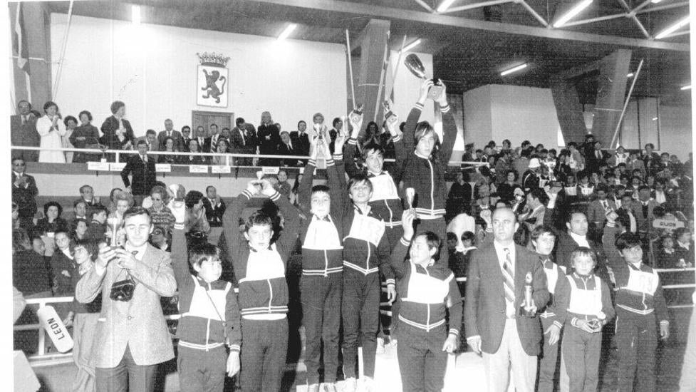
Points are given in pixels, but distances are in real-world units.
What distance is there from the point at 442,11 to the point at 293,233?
418 inches

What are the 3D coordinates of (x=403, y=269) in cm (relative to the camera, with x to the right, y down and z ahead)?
(44, 58, 440)

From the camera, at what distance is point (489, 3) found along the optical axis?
501 inches

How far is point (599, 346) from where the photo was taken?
4.62 meters

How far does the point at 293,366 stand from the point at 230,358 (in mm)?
1464

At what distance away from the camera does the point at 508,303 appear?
162 inches

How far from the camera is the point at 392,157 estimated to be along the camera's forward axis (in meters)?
11.5

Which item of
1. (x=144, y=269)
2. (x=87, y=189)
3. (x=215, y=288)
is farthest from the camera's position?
(x=87, y=189)

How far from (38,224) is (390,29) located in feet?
29.1

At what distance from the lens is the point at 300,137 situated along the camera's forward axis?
1270 cm

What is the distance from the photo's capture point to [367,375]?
172 inches

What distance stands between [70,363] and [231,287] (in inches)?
67.3

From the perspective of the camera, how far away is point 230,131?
1320 centimetres

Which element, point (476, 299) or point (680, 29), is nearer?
point (476, 299)

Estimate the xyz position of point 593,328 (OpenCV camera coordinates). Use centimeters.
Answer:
(200, 108, 454)

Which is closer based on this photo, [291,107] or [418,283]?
[418,283]

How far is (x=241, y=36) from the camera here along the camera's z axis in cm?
1542

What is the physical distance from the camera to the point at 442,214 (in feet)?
16.8

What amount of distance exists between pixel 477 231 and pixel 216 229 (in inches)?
178

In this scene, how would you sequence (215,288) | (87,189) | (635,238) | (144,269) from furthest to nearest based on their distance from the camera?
(87,189)
(635,238)
(215,288)
(144,269)

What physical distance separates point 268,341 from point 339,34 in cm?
1287

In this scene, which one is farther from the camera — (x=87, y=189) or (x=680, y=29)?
(x=680, y=29)

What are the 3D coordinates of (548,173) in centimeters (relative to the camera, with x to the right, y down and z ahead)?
(447, -50, 1244)
